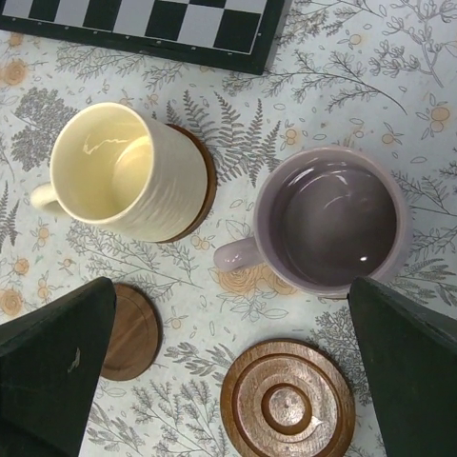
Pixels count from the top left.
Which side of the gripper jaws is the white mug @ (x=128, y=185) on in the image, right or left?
left

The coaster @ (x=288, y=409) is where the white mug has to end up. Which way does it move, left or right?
right

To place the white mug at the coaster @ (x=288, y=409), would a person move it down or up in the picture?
down

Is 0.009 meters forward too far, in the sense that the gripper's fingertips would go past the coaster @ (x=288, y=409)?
Nope

